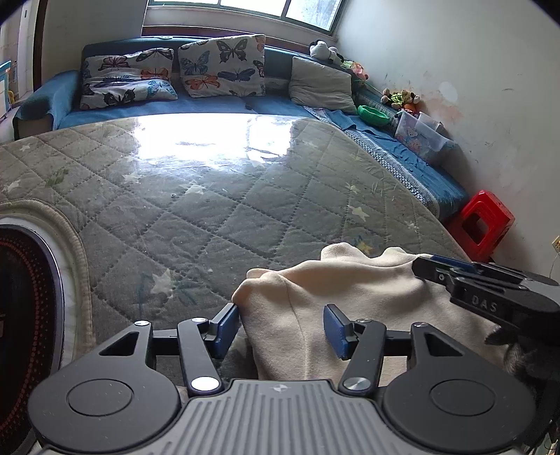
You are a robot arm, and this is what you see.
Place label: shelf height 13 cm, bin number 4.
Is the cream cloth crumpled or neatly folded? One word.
Crumpled
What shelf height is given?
The shelf height is 13 cm.
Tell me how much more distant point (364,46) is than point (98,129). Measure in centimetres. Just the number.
168.0
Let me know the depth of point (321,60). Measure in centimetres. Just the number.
180.5
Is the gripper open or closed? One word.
Open
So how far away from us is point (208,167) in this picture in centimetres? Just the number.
28.8
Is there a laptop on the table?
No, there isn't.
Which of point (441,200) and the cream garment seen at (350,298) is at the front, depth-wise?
cream garment seen at (350,298)
